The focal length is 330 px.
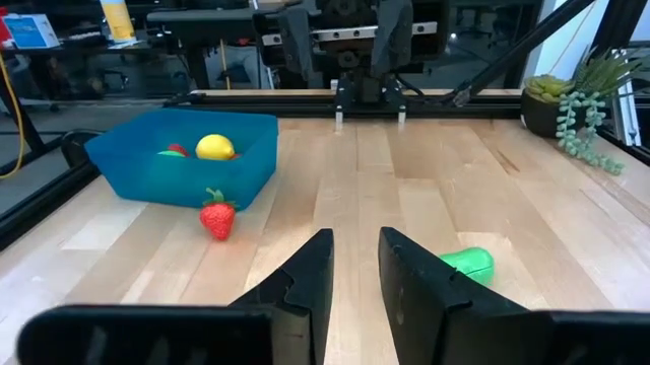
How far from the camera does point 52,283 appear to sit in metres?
0.269

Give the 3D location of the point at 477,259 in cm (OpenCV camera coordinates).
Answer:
(11.3, 5.5, 24.7)

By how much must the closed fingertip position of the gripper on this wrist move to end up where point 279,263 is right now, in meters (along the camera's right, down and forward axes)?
(-0.052, 0.048, 0.176)

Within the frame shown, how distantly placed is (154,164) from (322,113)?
31.6cm

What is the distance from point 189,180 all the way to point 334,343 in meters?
0.215

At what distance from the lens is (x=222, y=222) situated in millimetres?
304

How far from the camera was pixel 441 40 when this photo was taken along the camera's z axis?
310mm

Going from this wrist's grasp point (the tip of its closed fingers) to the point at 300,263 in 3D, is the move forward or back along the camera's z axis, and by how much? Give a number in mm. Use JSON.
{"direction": "back", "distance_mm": 32}

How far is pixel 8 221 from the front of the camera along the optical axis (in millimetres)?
315

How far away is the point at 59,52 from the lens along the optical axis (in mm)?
1600

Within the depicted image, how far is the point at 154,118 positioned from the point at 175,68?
337.3 centimetres

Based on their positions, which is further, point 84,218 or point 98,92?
point 98,92

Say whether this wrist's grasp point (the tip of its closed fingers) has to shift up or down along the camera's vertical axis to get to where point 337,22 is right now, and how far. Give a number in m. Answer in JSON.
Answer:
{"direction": "up", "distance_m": 0.180}

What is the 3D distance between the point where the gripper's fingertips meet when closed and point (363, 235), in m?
0.207

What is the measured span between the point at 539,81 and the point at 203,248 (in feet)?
1.677

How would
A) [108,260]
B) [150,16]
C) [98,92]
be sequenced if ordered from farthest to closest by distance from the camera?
[98,92] → [150,16] → [108,260]

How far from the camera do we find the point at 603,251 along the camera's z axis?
0.945 ft

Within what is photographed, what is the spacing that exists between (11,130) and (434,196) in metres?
3.482

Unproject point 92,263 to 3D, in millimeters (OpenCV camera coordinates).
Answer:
(-208, 69, 288)

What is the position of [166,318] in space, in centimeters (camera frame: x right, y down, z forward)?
(-1.7, 1.4, 3.5)

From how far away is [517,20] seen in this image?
2956 mm

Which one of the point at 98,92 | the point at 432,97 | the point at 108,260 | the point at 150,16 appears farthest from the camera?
the point at 98,92

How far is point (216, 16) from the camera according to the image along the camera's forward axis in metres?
0.826

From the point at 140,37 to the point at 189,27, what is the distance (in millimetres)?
1159

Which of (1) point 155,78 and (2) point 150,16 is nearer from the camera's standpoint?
(2) point 150,16

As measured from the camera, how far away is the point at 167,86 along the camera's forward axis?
3406mm

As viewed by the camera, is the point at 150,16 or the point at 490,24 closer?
the point at 150,16
